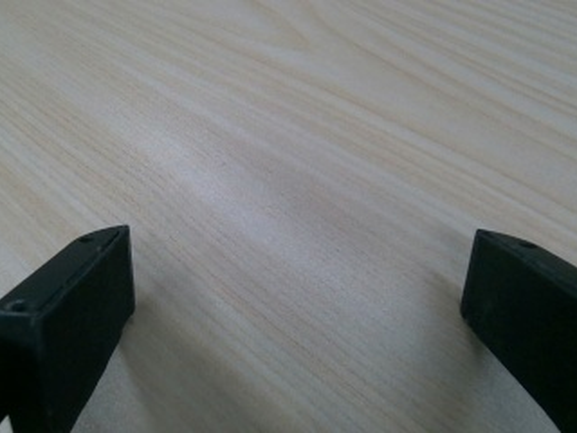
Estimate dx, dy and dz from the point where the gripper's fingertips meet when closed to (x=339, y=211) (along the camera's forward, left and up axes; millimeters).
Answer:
(4, -15, 8)

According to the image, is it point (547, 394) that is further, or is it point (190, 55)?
point (190, 55)

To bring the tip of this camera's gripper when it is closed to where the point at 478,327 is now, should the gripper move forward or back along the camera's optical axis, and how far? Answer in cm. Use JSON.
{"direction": "back", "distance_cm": 2.3}

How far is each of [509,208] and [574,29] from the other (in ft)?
0.311

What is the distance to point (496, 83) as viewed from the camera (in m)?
0.146

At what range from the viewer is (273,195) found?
117mm

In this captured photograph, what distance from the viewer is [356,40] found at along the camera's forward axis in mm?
153

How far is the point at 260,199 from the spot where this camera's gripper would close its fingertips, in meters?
0.015

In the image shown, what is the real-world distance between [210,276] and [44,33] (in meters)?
0.122

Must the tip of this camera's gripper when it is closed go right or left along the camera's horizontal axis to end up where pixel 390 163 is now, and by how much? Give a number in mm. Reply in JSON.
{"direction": "right", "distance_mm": 32}

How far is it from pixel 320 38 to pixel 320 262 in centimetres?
9.2

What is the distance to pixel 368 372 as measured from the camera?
0.096 m

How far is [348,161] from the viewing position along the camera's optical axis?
12.5 cm

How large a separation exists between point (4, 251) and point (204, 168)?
61mm

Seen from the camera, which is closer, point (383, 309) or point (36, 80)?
point (383, 309)

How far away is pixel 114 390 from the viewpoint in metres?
0.089

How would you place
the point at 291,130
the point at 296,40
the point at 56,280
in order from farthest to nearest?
the point at 296,40, the point at 291,130, the point at 56,280

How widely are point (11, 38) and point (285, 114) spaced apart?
0.111 m

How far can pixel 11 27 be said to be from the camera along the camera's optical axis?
0.476 feet

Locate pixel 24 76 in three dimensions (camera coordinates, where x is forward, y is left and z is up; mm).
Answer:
(133, 95, 50)

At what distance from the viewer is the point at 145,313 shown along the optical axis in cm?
9.8

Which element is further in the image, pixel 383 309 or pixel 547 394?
pixel 383 309

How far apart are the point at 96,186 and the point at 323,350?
0.265ft

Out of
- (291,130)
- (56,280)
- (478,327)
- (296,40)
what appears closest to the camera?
(56,280)

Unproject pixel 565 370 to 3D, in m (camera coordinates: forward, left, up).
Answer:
(0.066, -0.044, -0.025)

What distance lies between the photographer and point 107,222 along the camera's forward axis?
4.30 inches

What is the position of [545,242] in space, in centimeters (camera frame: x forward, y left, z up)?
(11.6, -7.3, -0.7)
